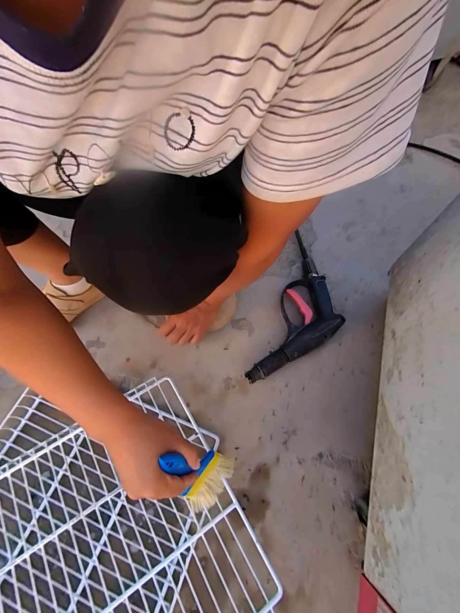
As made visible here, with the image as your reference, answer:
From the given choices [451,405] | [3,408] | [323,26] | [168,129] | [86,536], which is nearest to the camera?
[323,26]

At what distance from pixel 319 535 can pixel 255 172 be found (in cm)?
52.5

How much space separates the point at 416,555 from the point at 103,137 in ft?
1.52

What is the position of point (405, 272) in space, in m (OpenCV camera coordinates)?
(0.321, -0.063, 0.457)

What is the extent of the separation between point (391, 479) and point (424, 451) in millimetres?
76

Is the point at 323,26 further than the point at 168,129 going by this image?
No

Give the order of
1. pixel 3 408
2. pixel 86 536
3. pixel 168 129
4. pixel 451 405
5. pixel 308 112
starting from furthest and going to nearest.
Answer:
pixel 3 408
pixel 86 536
pixel 451 405
pixel 168 129
pixel 308 112

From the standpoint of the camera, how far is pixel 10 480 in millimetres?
397

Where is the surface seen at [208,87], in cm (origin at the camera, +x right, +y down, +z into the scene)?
(-1.3, -13.0, 14.8)

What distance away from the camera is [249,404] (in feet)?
1.59

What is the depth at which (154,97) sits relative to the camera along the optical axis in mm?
145

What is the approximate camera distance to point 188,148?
177 millimetres

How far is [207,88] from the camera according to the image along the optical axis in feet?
0.49

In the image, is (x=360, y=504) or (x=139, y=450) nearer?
(x=139, y=450)

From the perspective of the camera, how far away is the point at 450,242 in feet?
1.13

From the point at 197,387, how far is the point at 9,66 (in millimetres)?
472

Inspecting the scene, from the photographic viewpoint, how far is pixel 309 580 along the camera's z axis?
0.37m

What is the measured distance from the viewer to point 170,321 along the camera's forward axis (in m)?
0.50

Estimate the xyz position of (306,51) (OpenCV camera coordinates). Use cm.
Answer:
(3.8, -12.7, 12.4)

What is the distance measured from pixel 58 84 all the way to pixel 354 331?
1.913 feet

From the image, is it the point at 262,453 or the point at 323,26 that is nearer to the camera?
the point at 323,26

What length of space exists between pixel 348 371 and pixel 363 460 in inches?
6.13

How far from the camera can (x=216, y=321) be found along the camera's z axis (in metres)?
0.52
